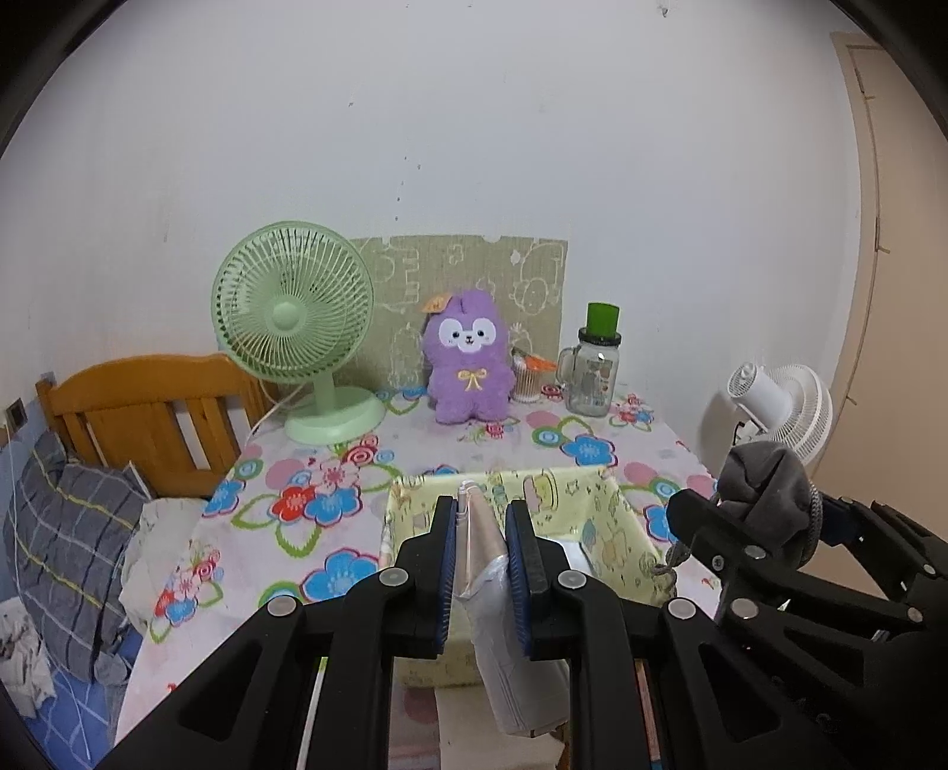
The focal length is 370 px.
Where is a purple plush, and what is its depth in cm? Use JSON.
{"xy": [466, 340], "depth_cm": 56.1}
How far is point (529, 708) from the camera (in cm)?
8.0
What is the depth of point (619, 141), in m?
0.502
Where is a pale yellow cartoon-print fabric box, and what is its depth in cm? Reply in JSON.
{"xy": [580, 506], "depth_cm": 33.3}
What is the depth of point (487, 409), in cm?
57.0
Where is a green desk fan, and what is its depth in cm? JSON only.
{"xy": [291, 298], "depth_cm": 36.6}
